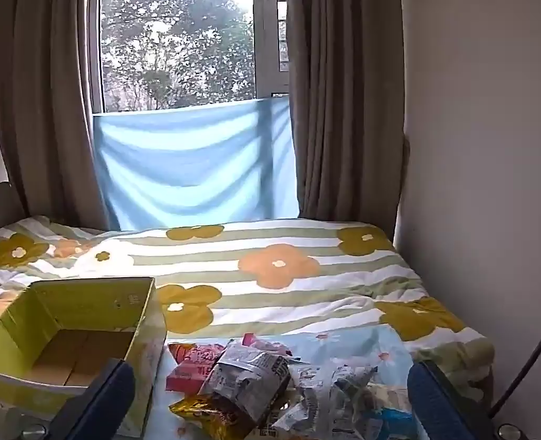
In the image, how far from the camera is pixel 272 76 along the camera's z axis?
142.7cm

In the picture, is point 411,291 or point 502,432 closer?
point 502,432

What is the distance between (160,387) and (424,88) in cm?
121.6

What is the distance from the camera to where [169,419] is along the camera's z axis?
345 mm

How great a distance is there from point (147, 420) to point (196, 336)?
0.392m

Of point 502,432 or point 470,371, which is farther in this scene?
point 470,371

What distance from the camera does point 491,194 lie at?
711mm

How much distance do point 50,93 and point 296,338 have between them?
1556 millimetres

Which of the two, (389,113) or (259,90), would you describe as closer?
(389,113)

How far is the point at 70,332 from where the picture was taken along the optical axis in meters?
0.517

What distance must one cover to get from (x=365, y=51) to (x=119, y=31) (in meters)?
1.202

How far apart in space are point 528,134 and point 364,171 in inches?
32.18

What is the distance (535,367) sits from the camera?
0.469m

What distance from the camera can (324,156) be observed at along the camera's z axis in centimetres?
134.9

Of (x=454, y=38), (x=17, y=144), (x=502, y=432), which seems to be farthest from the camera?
(x=17, y=144)

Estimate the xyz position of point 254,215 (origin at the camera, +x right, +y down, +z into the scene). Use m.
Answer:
(-0.075, -0.023, 1.548)

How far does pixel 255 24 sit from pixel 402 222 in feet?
3.757

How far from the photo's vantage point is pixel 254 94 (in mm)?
1500

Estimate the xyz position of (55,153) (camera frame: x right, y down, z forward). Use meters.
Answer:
(-1.042, -0.370, 1.312)

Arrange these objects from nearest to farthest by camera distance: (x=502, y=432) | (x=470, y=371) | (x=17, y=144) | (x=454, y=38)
(x=502, y=432)
(x=470, y=371)
(x=454, y=38)
(x=17, y=144)

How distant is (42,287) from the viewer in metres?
0.487

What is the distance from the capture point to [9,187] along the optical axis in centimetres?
119.7

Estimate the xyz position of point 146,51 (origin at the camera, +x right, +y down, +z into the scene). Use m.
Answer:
(-0.608, -0.873, 1.392)
